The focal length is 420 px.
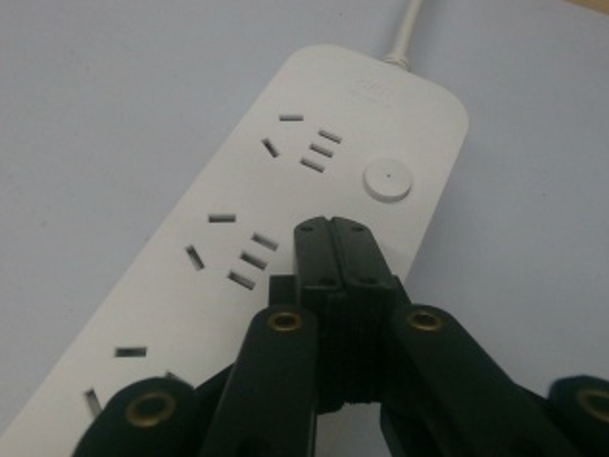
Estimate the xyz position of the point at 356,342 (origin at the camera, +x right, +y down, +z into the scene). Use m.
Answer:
(0.009, 0.021, 0.077)

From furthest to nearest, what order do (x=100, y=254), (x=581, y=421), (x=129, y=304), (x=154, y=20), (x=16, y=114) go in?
(x=154, y=20) → (x=16, y=114) → (x=100, y=254) → (x=129, y=304) → (x=581, y=421)

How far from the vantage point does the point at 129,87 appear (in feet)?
0.568

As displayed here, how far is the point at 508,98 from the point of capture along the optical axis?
19.2 cm

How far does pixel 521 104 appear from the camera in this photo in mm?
191

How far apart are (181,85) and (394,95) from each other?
90 millimetres

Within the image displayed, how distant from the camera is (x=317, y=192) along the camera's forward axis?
12.6 cm

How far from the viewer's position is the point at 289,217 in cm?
12.1

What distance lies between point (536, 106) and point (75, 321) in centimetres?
20.5

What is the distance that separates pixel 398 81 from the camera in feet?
0.488

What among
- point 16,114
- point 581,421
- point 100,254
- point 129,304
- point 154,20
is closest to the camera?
point 581,421

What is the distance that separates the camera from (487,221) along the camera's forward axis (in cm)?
16.2

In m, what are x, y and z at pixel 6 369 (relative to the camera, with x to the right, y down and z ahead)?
(-0.090, 0.043, 0.121)

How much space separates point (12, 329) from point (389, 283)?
120mm

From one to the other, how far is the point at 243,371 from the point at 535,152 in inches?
6.59

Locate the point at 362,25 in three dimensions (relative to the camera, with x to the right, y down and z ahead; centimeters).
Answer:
(2.8, -9.8, 20.3)

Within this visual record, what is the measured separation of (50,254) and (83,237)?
0.012 metres

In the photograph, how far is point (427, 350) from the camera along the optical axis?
6.5 centimetres

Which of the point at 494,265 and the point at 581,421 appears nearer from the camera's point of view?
the point at 581,421

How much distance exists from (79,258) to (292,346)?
0.105 metres

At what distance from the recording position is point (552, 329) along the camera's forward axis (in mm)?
145

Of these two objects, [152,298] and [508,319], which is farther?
[508,319]

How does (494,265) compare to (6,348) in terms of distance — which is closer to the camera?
(6,348)
